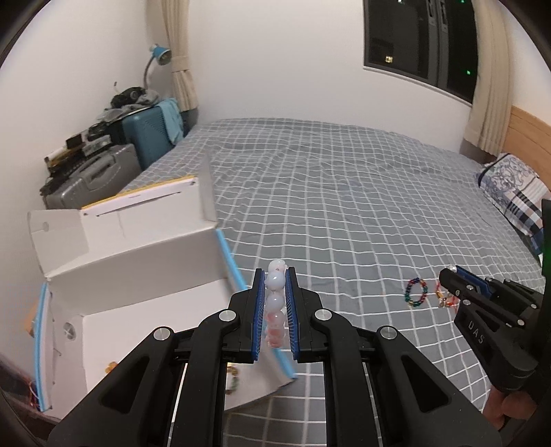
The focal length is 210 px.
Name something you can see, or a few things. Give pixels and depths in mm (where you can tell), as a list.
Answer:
- pink bead bracelet [274, 306]
- open cardboard box [144, 274]: 285 mm

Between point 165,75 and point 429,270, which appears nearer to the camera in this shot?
point 429,270

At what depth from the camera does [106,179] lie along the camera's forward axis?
616 millimetres

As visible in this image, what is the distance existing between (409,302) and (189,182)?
554 millimetres

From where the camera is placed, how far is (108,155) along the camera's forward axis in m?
0.63

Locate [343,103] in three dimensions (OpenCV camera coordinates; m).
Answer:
(0.382, -0.670, 0.972)

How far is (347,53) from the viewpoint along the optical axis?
31.04 inches

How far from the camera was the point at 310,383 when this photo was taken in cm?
22.6

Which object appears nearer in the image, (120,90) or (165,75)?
(120,90)

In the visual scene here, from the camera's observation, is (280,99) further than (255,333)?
Yes

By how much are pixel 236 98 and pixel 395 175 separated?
3.056ft

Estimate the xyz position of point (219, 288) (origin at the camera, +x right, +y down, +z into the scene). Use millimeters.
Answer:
(-96, 110, 353)

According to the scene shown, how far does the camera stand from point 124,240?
1.410 feet

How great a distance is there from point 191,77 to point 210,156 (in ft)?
1.94

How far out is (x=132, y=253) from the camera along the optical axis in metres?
0.26

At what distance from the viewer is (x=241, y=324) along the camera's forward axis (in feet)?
0.24

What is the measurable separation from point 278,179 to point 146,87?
1.07m

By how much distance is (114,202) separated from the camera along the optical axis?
0.41m
